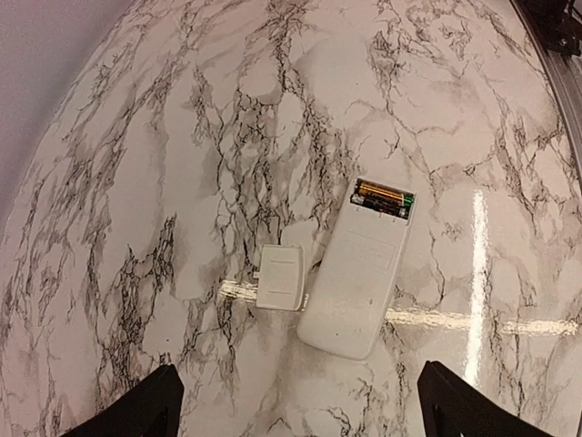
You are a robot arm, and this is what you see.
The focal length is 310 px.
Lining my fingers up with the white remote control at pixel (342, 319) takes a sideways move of 29 mm to the right.
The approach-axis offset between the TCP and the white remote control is 90 mm.
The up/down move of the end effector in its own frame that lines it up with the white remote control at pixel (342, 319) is 50 mm down.
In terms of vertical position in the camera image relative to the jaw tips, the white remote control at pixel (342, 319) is further up.
